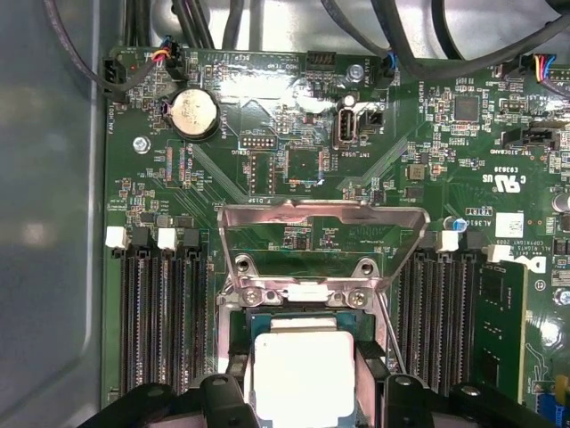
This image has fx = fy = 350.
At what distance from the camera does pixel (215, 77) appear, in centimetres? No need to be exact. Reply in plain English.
The range from the camera to pixel (215, 77) is 16cm.
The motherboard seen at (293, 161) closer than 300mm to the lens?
Yes
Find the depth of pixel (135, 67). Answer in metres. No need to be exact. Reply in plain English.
The camera sees pixel (135, 67) at a depth of 0.16m.
